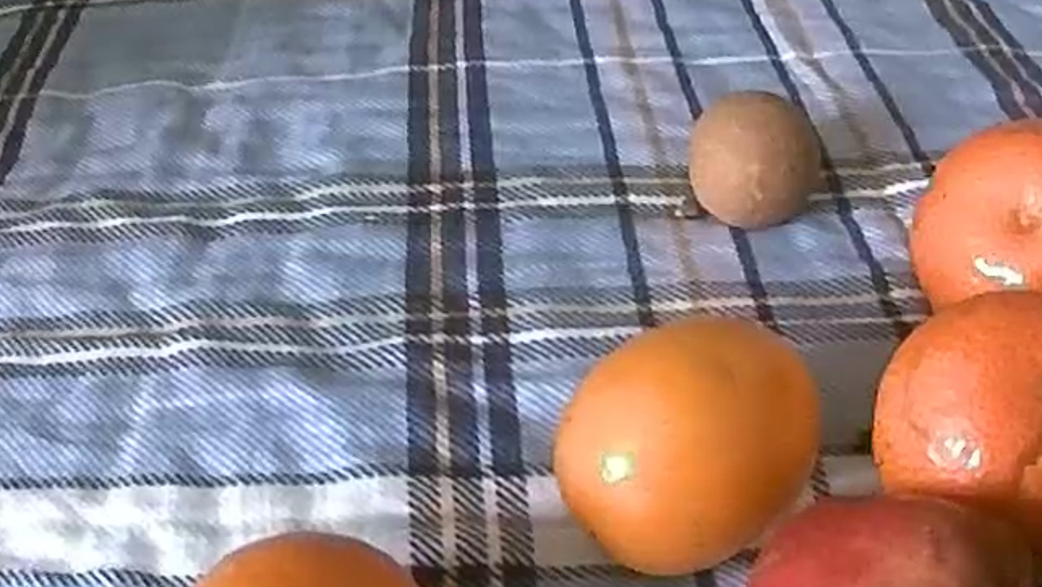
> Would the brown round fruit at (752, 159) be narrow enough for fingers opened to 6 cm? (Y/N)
Y
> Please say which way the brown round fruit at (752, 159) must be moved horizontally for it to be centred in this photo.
left
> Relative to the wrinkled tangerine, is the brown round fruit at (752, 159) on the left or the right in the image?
left
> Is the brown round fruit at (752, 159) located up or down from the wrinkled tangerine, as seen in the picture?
up
